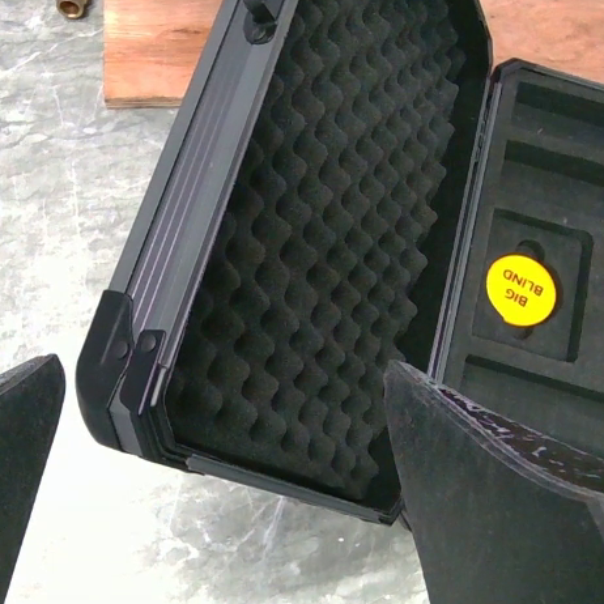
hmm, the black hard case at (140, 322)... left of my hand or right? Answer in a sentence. Pretty sure it's left.
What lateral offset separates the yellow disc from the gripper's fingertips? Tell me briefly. Should be 18.8 cm to the right.
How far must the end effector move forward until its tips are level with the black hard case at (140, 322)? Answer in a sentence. That'd be 2.9 cm.
